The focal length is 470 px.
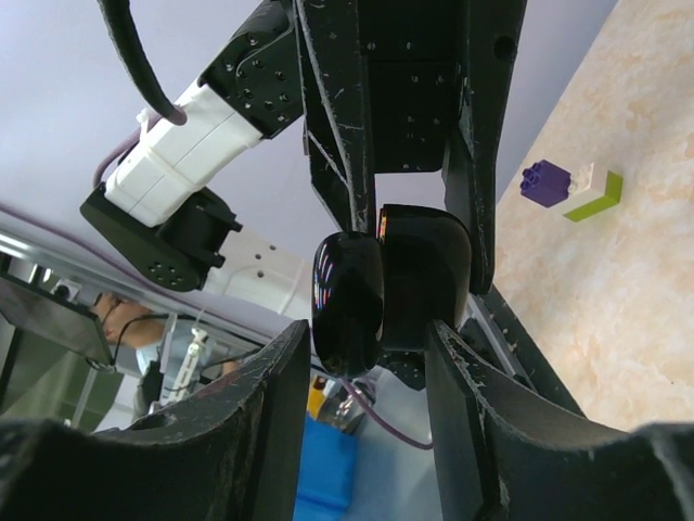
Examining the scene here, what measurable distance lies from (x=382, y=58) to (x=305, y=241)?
2.138 ft

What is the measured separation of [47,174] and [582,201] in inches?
31.82

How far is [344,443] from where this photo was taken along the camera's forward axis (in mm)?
858

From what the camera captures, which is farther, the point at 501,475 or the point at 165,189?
the point at 165,189

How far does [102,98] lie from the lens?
0.75m

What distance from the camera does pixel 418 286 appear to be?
13.8 centimetres

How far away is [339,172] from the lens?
0.17 m

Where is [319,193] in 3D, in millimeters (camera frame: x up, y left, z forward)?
(28, 11, 200)

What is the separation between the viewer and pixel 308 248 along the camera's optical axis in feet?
2.71

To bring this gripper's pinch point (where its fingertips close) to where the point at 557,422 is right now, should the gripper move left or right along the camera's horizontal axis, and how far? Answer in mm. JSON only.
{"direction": "right", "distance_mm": 25}

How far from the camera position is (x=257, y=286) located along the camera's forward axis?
1.571 feet

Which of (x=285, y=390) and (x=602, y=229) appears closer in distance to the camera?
(x=285, y=390)

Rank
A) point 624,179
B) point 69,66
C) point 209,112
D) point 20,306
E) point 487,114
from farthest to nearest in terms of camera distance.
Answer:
point 20,306 → point 69,66 → point 624,179 → point 209,112 → point 487,114

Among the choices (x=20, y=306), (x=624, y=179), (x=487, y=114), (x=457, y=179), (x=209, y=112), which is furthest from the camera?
(x=20, y=306)

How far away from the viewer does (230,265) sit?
0.47 m

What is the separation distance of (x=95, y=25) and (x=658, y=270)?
2.600 ft

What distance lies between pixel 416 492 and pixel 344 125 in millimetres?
571

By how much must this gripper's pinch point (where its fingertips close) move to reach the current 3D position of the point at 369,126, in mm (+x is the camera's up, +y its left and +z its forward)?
(65, 0, 5)

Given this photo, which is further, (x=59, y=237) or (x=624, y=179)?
(x=59, y=237)

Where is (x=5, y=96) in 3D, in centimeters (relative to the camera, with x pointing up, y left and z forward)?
(25.1, 52.0, 75.0)

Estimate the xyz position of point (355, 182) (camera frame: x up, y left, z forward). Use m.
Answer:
(0.025, -0.003, 0.151)

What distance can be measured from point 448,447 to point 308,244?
73.6 centimetres

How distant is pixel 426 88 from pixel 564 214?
1.271 ft

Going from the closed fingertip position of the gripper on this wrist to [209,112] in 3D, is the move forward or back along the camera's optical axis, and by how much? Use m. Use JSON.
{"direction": "forward", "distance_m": 0.166}

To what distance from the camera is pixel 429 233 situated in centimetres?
13.9

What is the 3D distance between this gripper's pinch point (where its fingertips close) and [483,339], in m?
0.48

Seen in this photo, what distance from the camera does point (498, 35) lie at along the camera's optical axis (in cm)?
15.1
